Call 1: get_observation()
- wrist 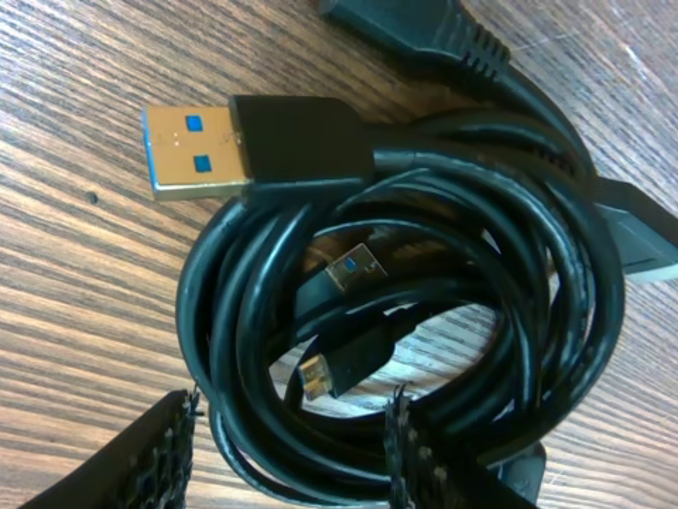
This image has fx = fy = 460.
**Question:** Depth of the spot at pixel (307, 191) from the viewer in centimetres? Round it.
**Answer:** Relative to the camera, the spot at pixel (307, 191) sits at a depth of 6 centimeters.

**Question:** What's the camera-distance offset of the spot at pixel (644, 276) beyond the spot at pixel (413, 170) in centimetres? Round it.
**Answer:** Taking the spot at pixel (413, 170) as the reference, the spot at pixel (644, 276) is farther away by 3 centimeters.

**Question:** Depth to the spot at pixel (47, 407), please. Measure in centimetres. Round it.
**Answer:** The spot at pixel (47, 407) has a depth from the camera of 14 centimeters.

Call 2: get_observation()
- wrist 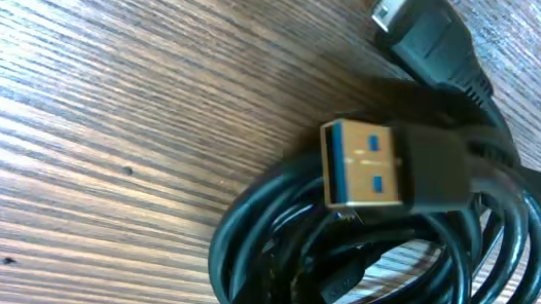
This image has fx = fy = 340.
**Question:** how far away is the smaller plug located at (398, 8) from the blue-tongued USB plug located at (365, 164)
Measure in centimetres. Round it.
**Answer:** The distance of the blue-tongued USB plug located at (365, 164) from the smaller plug located at (398, 8) is about 3 centimeters.

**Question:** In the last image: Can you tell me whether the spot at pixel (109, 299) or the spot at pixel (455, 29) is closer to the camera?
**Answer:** Checking the spot at pixel (109, 299) against the spot at pixel (455, 29), the one with less depth is the spot at pixel (455, 29).

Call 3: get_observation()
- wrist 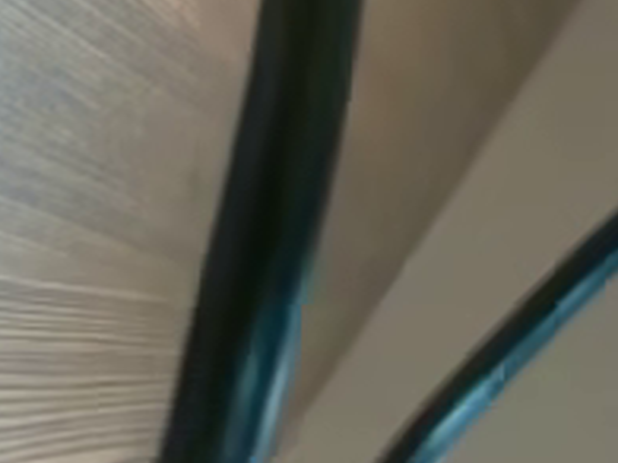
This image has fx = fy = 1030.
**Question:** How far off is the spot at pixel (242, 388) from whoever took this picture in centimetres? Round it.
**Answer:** Along the camera's viewing axis, the spot at pixel (242, 388) is 7 centimeters out.

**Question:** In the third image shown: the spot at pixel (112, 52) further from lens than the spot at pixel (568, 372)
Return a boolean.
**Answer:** False

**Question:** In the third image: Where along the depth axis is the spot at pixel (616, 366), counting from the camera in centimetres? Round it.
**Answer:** The distance from the camera to the spot at pixel (616, 366) is 83 centimeters.

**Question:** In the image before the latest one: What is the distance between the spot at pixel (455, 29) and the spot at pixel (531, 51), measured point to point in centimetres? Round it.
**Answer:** Straight-line distance, the spot at pixel (455, 29) to the spot at pixel (531, 51): 4 centimeters.

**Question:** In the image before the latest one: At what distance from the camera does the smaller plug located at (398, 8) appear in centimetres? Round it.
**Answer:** The picture puts the smaller plug located at (398, 8) at a depth of 7 centimeters.

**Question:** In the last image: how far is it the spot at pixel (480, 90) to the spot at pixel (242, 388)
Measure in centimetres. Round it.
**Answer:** The distance separating the spot at pixel (480, 90) and the spot at pixel (242, 388) is roughly 73 centimeters.

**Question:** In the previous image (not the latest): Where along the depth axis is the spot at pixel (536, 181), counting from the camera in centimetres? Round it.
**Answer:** The distance between the camera and the spot at pixel (536, 181) comes out to 9 centimeters.

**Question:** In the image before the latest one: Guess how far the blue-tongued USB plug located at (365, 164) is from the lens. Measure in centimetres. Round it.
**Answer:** The blue-tongued USB plug located at (365, 164) appears at a camera distance of 7 centimeters.

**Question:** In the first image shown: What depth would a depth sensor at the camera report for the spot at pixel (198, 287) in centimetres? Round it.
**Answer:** The spot at pixel (198, 287) lies at roughly 9 centimeters from the camera.

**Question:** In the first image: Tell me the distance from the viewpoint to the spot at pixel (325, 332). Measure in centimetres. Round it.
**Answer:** The distance between the camera and the spot at pixel (325, 332) comes out to 11 centimeters.

